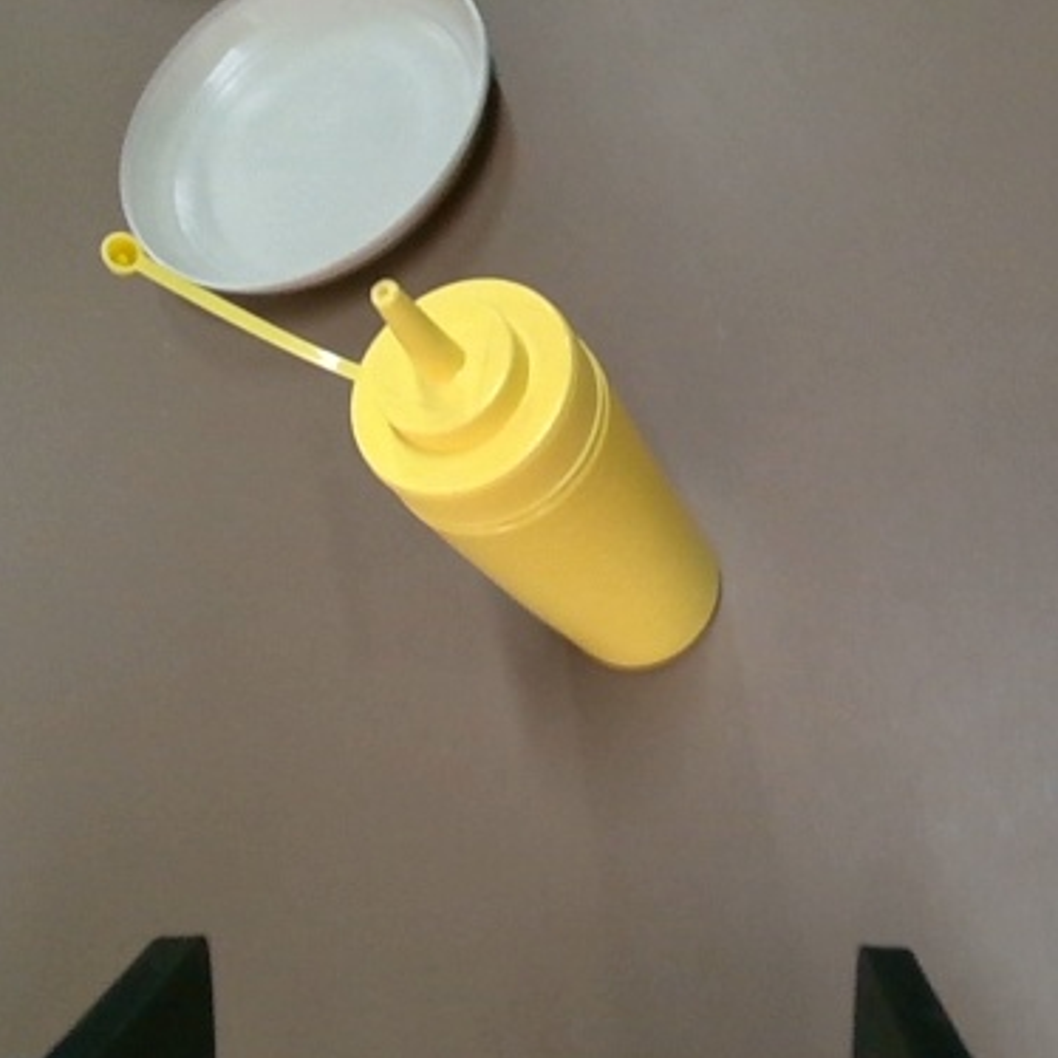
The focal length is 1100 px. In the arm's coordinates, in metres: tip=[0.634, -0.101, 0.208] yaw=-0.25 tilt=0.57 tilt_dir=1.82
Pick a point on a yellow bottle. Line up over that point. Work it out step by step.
Yellow bottle: at (490, 422)
Going straight down, the gripper lands at: (773, 986)
Error right in the picture: about -0.031 m
Error up in the picture: about 0.123 m
Picture right, in the arm's axes = (cos(yaw), sin(yaw)) = (cos(-0.25), sin(-0.25)) = (0.969, -0.247)
Picture up, in the arm's axes = (-sin(yaw), cos(yaw)) = (0.247, 0.969)
Move = error right * picture right + error up * picture up = -0.031 * (0.969, -0.247) + 0.123 * (0.247, 0.969) = (0.000, 0.127) m
Goal = tip + move = (0.634, -0.101) + (0.000, 0.127) = (0.634, 0.026) m
Distance to move = sqrt(0.000^2 + 0.127^2) = 0.127 m
Lined up before the move (within 0.02 m)? 0.127 >= 0.02, so no
